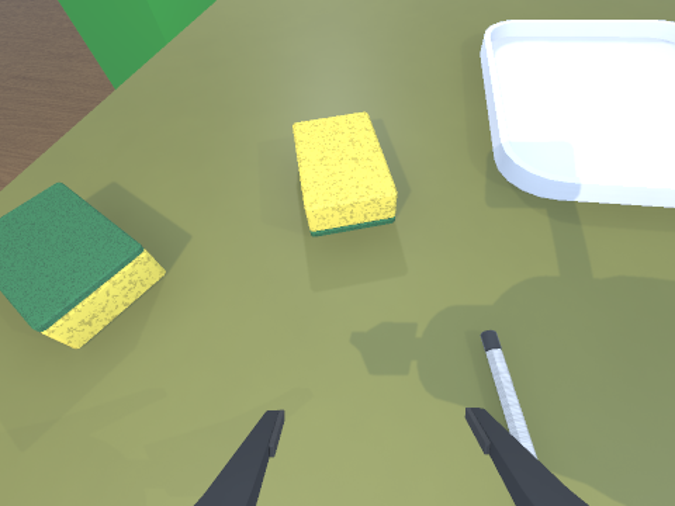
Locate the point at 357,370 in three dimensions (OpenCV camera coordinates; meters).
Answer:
(0.012, 0.069, 0.200)

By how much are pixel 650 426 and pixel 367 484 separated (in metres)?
0.15

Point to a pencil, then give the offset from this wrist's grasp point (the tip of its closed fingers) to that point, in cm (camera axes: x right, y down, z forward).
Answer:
(506, 390), offset (7.6, 1.2, 4.9)

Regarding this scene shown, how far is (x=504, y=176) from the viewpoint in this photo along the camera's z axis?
27.9cm

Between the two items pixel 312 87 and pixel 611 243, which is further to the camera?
pixel 312 87

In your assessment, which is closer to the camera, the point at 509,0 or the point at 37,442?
the point at 37,442

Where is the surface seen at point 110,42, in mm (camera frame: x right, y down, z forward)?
(-732, -678, 1128)

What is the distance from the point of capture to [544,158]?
28.4 centimetres

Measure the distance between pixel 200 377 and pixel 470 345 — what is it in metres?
0.16

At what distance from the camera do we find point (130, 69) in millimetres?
1194

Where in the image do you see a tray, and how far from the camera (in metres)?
[633,117], 0.304 metres

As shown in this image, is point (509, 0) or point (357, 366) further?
point (509, 0)

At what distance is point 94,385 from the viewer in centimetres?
20.9

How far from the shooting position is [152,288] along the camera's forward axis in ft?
0.80

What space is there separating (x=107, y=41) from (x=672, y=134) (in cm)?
145.0

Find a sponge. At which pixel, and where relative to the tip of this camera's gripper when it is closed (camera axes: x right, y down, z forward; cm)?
[343, 174], offset (-0.9, -11.8, 11.8)

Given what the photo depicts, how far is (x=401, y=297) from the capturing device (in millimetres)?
225

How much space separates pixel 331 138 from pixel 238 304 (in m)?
0.15

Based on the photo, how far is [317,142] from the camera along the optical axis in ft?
0.89

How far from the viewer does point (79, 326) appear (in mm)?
214
